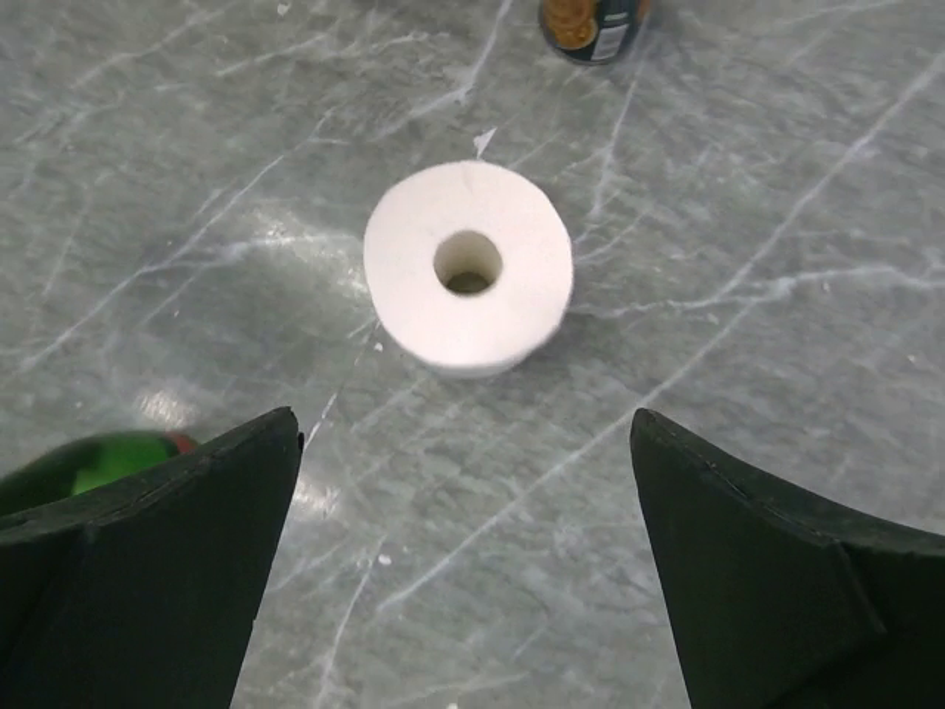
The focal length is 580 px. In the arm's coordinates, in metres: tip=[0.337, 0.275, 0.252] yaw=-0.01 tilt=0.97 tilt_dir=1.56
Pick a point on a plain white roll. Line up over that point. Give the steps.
Plain white roll: at (468, 268)
Going straight down, the gripper lands at: (478, 413)
Gap right in the picture ~ -0.004 m
Gap up in the picture ~ 0.081 m
Picture right, in the arm's axes = (cos(yaw), sin(yaw)) = (cos(-0.01), sin(-0.01)) = (1.000, -0.010)
Picture up, in the arm's axes = (-sin(yaw), cos(yaw)) = (0.010, 1.000)
Move = gap right * picture right + gap up * picture up = -0.004 * (1.000, -0.010) + 0.081 * (0.010, 1.000) = (-0.003, 0.081) m
Target = tip + move = (0.337, 0.275) + (-0.003, 0.081) = (0.334, 0.356) m
Length of the move = sqrt((-0.003)**2 + 0.081**2) = 0.081 m
Lined up already (within 0.02 m)? 0.081 >= 0.02, so no
